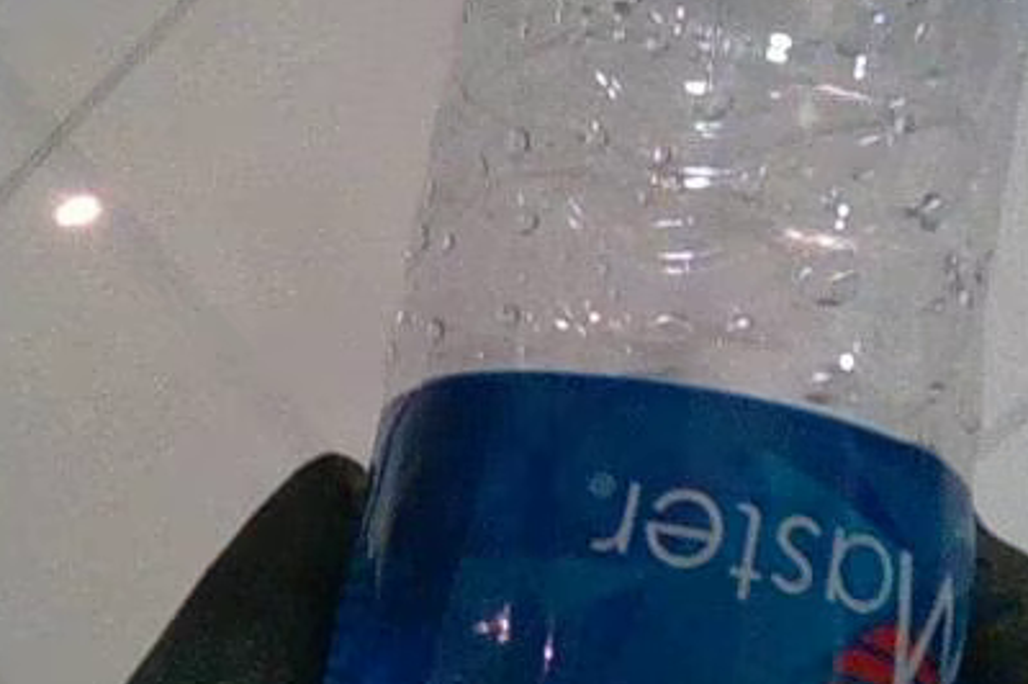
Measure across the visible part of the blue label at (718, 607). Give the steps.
Actual size ~ 4.3 cm
Opposite edges: (363, 532), (959, 658)
Apparent size = sqrt((959 - 363)**2 + (658 - 532)**2) = 609 px
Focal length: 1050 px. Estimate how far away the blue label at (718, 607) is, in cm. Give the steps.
Distance from the camera = focal length * actual size / apparent size = 1050 * 4.3 / 609 = 7.4 cm
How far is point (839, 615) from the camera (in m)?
0.069
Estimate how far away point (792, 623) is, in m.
0.068
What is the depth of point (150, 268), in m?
0.665
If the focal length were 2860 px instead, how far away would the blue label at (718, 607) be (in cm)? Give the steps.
Distance from the camera = focal length * actual size / apparent size = 2860 * 4.3 / 609 = 20.2 cm
